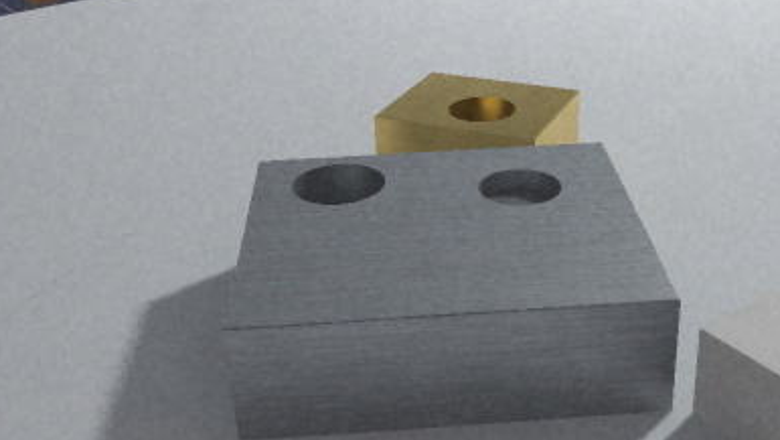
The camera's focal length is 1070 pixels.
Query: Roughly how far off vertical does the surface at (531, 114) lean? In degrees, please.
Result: 90
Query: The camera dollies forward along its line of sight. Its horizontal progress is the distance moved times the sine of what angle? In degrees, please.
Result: 62
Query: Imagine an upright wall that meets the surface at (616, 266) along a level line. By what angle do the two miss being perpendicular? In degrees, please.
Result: 0
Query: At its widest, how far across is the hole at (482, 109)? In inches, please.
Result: 1
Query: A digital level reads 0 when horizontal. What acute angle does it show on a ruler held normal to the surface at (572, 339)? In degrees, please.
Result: 0
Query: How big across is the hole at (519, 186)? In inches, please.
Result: 1
